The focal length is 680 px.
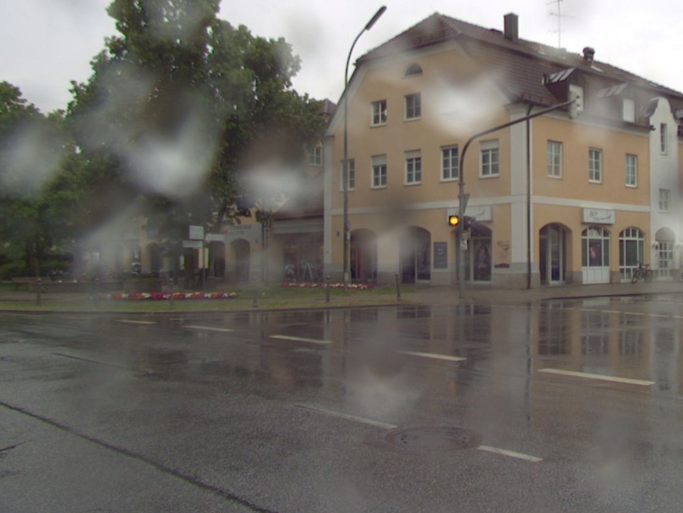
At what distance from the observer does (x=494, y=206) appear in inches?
1173

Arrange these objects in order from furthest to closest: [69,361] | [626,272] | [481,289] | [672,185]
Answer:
[672,185] > [626,272] > [481,289] > [69,361]

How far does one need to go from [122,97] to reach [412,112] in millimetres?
13092

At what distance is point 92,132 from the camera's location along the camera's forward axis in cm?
2881

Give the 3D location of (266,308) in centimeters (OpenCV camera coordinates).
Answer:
(-235, 164, 2312)

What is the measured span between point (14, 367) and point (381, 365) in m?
25.8

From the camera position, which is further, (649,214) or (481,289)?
(649,214)

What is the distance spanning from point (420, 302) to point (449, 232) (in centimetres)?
757

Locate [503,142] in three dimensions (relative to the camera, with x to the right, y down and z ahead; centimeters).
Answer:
(715, -489, 2947)

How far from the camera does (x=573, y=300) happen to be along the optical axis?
2604 cm

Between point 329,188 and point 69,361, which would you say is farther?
point 329,188

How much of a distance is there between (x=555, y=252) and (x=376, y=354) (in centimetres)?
1028

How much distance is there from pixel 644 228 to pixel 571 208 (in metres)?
6.08

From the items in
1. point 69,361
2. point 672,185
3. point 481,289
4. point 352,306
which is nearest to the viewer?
point 69,361

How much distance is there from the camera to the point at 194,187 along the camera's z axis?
99.8 feet

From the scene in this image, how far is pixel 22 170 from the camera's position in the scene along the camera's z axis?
139ft

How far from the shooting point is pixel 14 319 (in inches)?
945

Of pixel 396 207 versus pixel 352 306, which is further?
pixel 396 207

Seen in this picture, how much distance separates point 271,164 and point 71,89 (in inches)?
355

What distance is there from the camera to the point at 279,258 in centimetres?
4211

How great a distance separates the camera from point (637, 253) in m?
37.1

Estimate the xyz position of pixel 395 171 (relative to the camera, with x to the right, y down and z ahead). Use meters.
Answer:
(2.77, -4.11, 34.02)

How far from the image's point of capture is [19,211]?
136 feet
